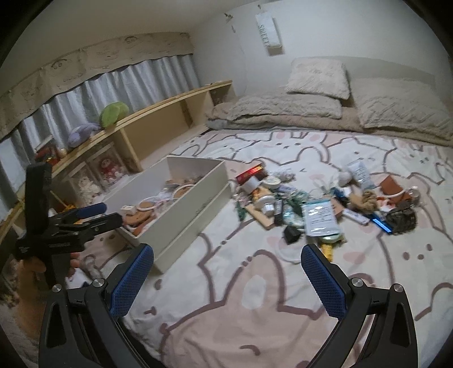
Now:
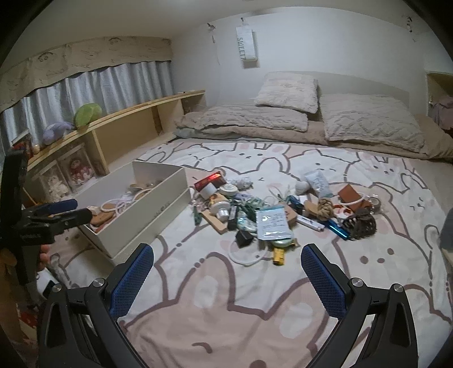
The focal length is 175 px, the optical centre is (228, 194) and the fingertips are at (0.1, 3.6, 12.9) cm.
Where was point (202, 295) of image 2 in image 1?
[251, 296]
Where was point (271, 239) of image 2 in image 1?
[319, 236]
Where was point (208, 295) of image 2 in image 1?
[257, 295]
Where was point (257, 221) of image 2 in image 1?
[305, 215]
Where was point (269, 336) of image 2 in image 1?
[317, 336]
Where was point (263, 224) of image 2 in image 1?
[311, 219]
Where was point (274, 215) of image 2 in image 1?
[322, 209]
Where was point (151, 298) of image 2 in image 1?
[196, 300]
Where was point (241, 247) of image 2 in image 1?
[289, 244]
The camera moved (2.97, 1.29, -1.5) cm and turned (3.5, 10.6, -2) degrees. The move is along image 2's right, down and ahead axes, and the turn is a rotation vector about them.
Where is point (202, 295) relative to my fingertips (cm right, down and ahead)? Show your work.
Same point in image 1: (251, 296)
Lens distortion: noticeable, but triangulation still works here
Without the rotation = (251, 296) rotated by (-3.5, -10.6, 2) degrees = (215, 310)
Parallax in y = 310 - 295 = 15 px
Pixels from centre = 310 - 194 = 116 px
Depth = (focal length · move down - pixels from centre · move ahead) / parallax = (175 · 1.29 - 116 · (-1.5)) / 15 = (225.75 - (-174)) / 15 = 399.75 / 15 = 26.6 cm
Right of the camera ≈ -4.5 cm
Down from the camera ≈ 17.5 cm
From the fingertips = (right, down, depth) - fingertips = (-4.5, 17.5, 26.6) - (0.1, 3.6, 12.9) = (-4.6, 13.9, 13.7) cm
Between the fingers? no
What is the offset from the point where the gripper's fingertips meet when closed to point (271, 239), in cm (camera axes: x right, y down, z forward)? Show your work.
Same point in image 1: (319, 236)
Lens distortion: too large to triangulate
Depth by eye ≈ 32.9 cm
Right of the camera ≈ 8.4 cm
Down from the camera ≈ 8.8 cm
From the fingertips = (right, down, depth) - fingertips = (8.4, 8.8, 32.9) - (0.1, 3.6, 12.9) = (8.3, 5.2, 20.0) cm
Between the fingers? no
